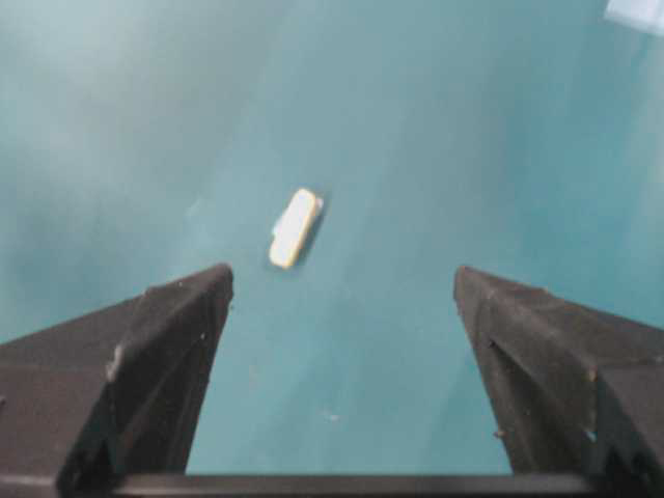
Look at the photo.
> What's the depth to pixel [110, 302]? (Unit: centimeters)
20.5
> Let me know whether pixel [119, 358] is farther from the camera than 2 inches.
yep
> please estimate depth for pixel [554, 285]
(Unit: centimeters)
21.9
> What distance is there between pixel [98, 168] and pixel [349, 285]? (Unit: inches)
3.4
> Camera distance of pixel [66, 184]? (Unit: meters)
0.209
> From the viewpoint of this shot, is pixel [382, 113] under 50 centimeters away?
yep
